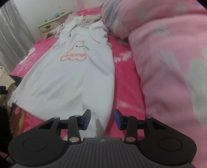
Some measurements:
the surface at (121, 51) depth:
14.0 inches
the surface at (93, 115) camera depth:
8.8 inches
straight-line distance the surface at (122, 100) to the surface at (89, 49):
10.3 inches
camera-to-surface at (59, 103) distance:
11.0 inches
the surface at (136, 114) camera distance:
8.4 inches
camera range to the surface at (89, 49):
14.9 inches
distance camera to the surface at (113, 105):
9.3 inches
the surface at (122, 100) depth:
9.5 inches
